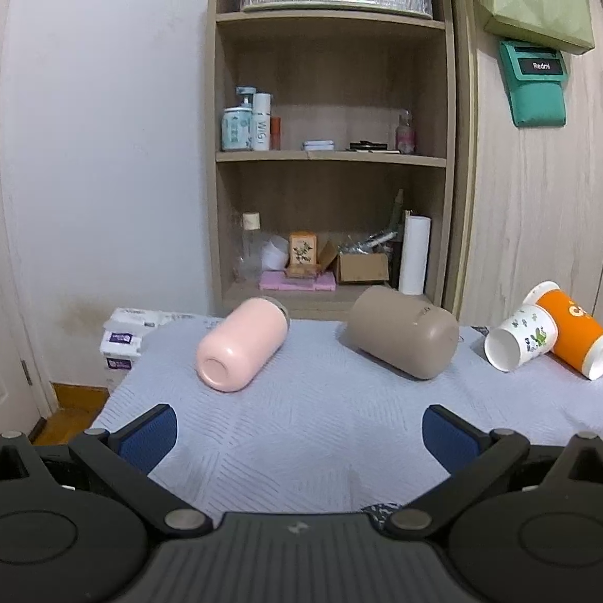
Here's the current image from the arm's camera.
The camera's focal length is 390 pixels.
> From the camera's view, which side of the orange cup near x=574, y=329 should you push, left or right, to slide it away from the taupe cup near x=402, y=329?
left
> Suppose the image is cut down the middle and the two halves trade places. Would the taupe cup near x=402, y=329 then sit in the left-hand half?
yes
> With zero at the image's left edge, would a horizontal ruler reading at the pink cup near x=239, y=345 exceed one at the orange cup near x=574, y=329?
no
